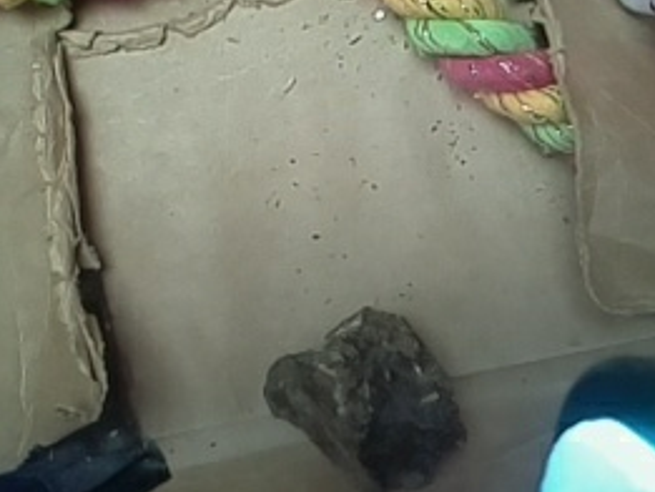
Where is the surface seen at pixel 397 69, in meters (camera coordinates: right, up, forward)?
(0.016, 0.040, 0.189)

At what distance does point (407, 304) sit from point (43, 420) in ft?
0.274

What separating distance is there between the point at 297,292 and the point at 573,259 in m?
0.061

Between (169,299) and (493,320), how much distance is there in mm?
73

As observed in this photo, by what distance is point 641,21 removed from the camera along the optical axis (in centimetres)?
18.4

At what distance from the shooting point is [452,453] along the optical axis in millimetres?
193

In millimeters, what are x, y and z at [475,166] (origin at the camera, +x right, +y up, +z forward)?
(33, 18, 191)

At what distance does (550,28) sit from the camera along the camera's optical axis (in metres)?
0.171

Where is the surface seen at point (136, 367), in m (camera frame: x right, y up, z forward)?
(-0.044, -0.029, 0.192)

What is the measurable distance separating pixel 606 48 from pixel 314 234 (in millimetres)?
73

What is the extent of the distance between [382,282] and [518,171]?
3.9cm

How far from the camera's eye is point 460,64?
17.6cm

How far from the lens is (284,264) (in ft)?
0.628

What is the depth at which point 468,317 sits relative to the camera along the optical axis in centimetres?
19.2

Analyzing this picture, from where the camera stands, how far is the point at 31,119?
7.31 inches

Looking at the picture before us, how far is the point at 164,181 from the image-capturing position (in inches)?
7.46

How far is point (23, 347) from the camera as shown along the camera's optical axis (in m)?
0.182

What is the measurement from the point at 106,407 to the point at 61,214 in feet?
0.149
